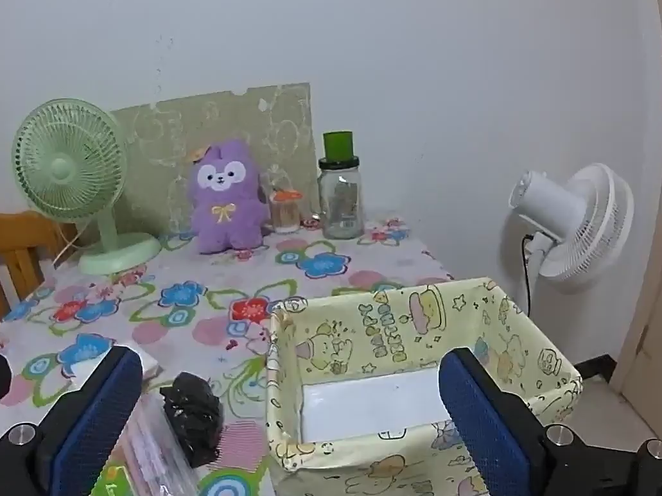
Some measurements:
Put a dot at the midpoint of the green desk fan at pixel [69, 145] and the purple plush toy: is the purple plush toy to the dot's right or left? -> right
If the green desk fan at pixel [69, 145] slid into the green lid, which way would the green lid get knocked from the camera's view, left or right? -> right
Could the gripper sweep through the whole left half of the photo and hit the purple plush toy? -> yes
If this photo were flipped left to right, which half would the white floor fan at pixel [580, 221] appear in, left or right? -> left
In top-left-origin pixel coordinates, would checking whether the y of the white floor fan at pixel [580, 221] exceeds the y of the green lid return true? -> yes
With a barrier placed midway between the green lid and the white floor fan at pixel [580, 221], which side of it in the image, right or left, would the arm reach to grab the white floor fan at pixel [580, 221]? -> right
